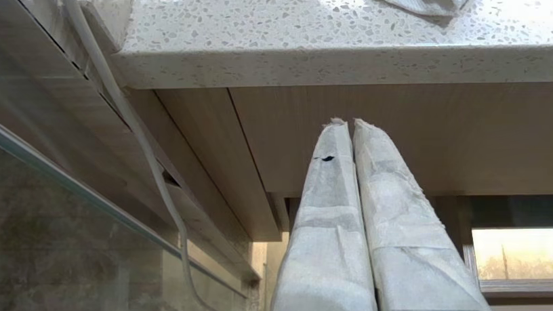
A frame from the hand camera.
The spot at pixel (228, 93) is at a depth of 354 mm.
Going straight from the spot at pixel (404, 112) to the spot at pixel (318, 36) covers 143 mm.
Between the spot at pixel (14, 248) and the spot at pixel (203, 304), the more distant from the lens is the spot at pixel (203, 304).
Looking at the spot at pixel (318, 36) and the spot at pixel (183, 139), the one further back is the spot at pixel (183, 139).
Along the camera's viewing axis, the spot at pixel (404, 112) is 368 mm out.
From the lens, the spot at pixel (284, 19) is about 265 mm away.
From the spot at pixel (203, 304) to the spot at pixel (14, 248) it is 382 mm.
The distance from the spot at pixel (284, 19) to the spot at pixel (183, 139) is 197 mm.
